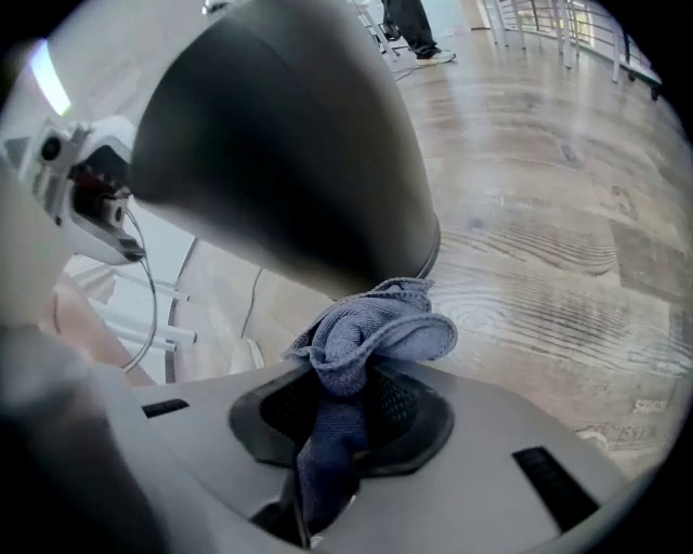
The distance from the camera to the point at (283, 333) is 30.2 cm.
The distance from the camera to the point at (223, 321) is 47.4 cm.
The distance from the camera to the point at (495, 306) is 14.3 cm.
